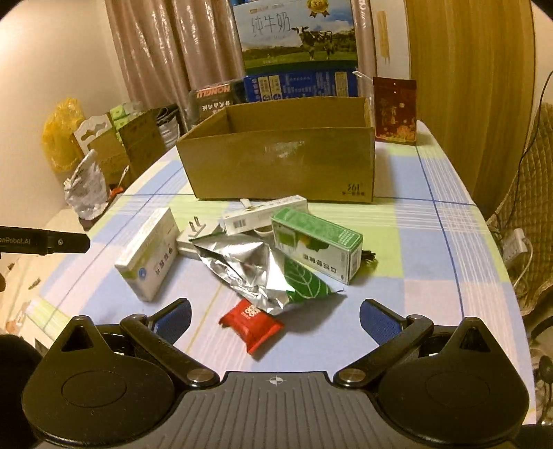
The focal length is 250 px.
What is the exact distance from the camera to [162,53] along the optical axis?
1334 millimetres

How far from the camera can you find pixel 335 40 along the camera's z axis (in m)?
0.44

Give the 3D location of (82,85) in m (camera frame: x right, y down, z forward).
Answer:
(-1.381, -1.094, 1.224)

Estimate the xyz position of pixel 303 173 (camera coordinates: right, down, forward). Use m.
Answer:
(0.046, -0.101, 0.404)

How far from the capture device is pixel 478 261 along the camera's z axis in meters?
0.28

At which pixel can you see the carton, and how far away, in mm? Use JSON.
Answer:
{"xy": [280, 166], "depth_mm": 404}

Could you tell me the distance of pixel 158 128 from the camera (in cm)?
140.5

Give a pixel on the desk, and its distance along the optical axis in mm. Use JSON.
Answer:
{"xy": [432, 259], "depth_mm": 298}

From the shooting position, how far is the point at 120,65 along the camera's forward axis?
4.667 feet

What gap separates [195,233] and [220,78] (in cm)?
149.1

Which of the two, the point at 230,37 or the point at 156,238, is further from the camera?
the point at 230,37

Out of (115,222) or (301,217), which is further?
(115,222)

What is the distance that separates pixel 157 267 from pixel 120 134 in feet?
3.63

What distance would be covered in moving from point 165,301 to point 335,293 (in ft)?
0.73

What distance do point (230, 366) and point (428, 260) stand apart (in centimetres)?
27.5

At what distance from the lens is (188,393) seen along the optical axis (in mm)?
49

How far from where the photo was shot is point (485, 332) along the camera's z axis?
63mm

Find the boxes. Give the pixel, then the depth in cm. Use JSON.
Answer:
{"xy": [147, 254], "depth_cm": 31.5}

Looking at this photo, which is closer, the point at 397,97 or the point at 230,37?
the point at 397,97

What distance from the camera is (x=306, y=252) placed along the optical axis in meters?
0.32
